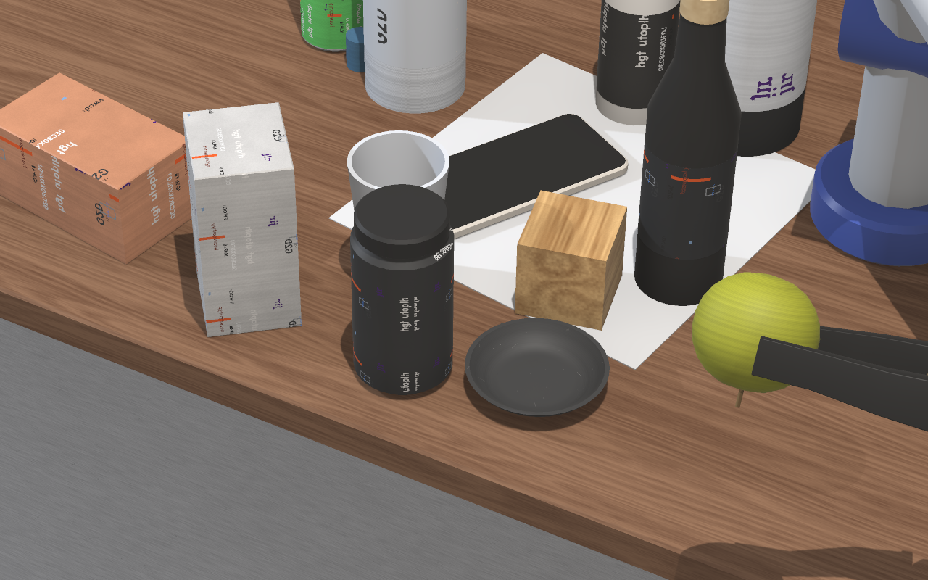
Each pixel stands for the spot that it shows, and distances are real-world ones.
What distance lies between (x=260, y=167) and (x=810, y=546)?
408 mm

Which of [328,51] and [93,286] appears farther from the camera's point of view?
[328,51]

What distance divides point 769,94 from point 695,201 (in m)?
0.185

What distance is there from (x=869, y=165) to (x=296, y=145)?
413 millimetres

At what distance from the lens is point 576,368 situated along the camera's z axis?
144.1cm

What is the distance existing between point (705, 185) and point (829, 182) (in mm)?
149

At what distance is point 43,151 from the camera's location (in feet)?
4.964

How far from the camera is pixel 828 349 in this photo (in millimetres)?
1169

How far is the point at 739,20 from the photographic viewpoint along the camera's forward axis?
154.9cm

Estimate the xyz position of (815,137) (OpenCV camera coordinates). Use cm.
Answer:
(25.8, -11.2, 164.2)

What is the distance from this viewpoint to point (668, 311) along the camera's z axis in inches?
58.66

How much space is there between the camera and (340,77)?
1693 millimetres

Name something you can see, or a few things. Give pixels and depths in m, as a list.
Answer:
- bottle (689,163): 1.418 m
- bowl (537,367): 1.442 m

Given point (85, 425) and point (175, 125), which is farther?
point (85, 425)

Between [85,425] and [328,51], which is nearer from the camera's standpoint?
[328,51]

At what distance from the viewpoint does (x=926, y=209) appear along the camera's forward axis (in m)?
1.520

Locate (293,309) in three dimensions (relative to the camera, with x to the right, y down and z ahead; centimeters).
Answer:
(-11.2, 1.3, 146.5)

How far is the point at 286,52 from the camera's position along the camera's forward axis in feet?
5.637
